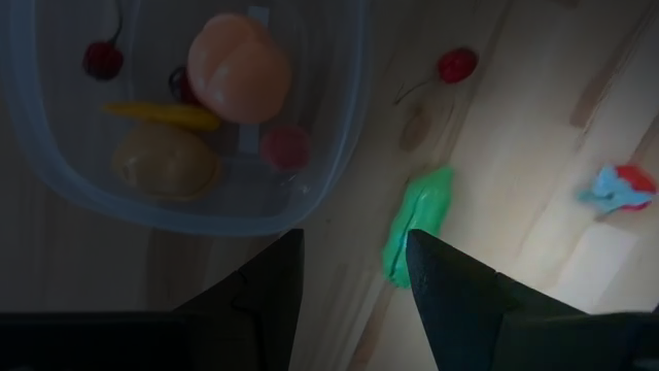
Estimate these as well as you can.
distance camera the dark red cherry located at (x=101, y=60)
Approx. 18.4 cm
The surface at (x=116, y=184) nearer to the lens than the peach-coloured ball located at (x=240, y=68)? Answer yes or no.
No
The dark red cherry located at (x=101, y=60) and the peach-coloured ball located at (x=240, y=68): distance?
Approx. 9.1 cm
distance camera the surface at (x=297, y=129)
Approx. 19.6 cm
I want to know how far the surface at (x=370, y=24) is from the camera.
Approx. 19.6 cm
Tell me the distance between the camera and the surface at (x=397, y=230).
Approx. 22.6 cm
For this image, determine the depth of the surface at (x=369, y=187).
Approx. 22.9 cm
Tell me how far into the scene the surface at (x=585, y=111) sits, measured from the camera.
Approx. 22.0 cm
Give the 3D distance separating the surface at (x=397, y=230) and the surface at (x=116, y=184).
Approx. 17.3 cm
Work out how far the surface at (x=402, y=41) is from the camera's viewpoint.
Approx. 20.1 cm
